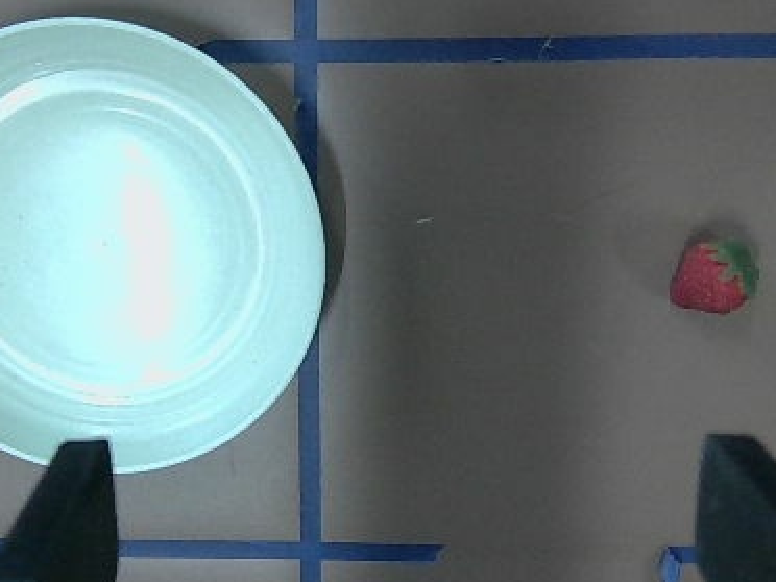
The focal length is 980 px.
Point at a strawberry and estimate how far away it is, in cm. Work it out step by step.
Pixel: (718, 270)
Edge pixels: (679, 268), (756, 283)
Apparent size = √((756 - 679)² + (283 - 268)²) = 78 px
Physical size ≈ 3.0 cm
Distance from the camera = focal length × physical size / apparent size = 980 × 3.0 / 78 = 37.7 cm
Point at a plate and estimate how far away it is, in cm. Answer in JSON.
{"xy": [92, 255], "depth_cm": 42.6}
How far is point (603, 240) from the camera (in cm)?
42.1
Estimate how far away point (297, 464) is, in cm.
45.4
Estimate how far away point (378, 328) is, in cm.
43.5
